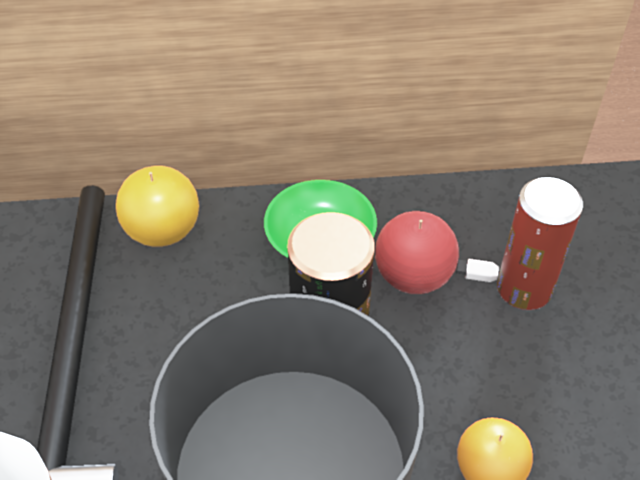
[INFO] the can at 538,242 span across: 5.2 centimetres.
